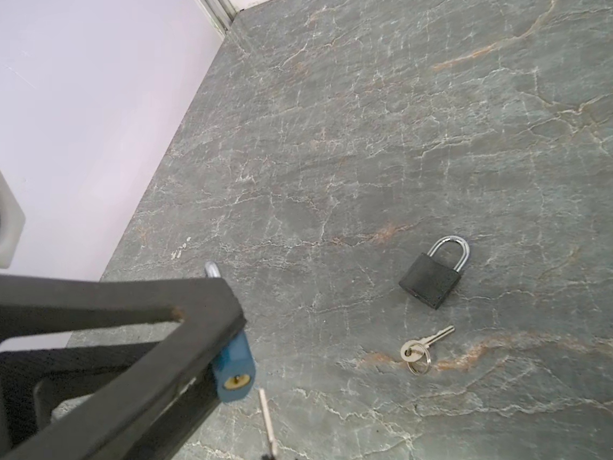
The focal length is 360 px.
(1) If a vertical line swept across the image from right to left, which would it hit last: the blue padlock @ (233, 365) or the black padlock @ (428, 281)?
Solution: the blue padlock
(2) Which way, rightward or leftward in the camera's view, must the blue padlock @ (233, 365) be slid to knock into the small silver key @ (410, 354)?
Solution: rightward
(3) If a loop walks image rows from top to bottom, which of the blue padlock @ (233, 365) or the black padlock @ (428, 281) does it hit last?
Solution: the blue padlock
